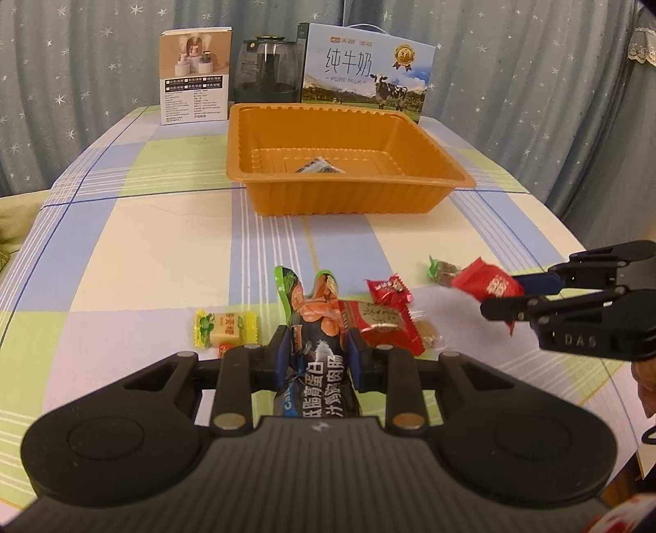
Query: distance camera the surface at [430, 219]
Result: 0.354 meters
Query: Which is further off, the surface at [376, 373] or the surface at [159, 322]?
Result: the surface at [159, 322]
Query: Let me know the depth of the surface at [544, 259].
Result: 0.329 meters
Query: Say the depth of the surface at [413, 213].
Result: 0.357 meters
